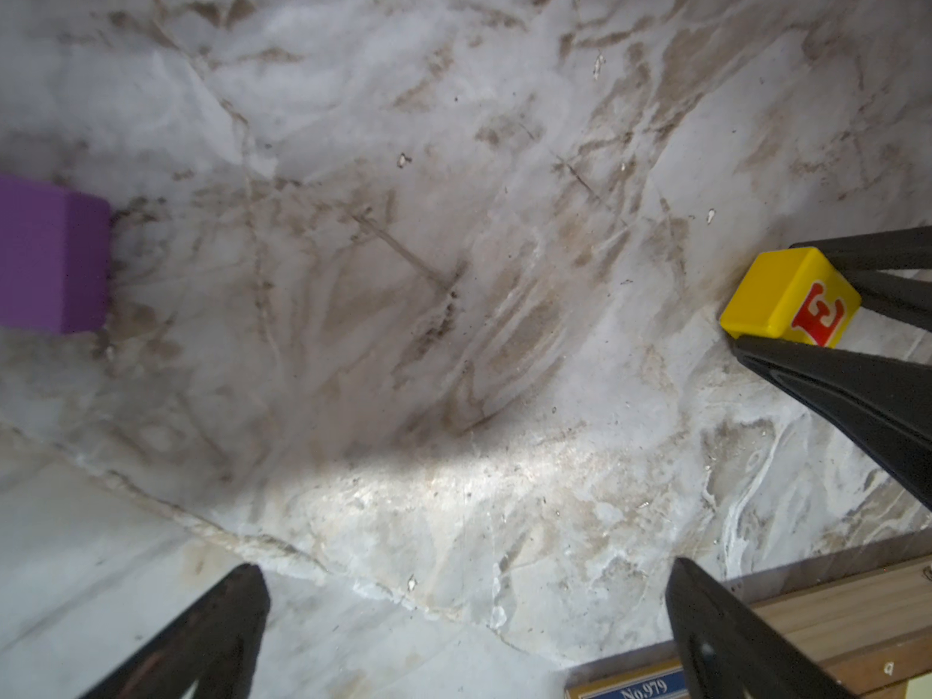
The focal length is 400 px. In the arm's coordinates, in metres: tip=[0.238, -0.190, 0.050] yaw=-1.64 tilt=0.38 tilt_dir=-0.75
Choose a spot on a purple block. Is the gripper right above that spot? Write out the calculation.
Purple block: at (3, 241)
Where the gripper would land: (437, 495)
Offset right in the image: about -0.093 m
Offset up in the image: about 0.074 m
Image right, in the arm's axes = (cos(yaw), sin(yaw)) = (cos(-1.64), sin(-1.64)) = (-0.069, -0.998)
Image up, in the arm's axes = (-sin(yaw), cos(yaw)) = (0.998, -0.069)
Move = offset right * image right + offset up * image up = -0.093 * (-0.069, -0.998) + 0.074 * (0.998, -0.069) = (0.080, 0.088) m
New position = tip + move = (0.238, -0.190) + (0.080, 0.088) = (0.318, -0.102) m
Distance to move = sqrt(0.080^2 + 0.088^2) = 0.119 m
Lined up (within 0.02 m)? 0.119 >= 0.02, so no
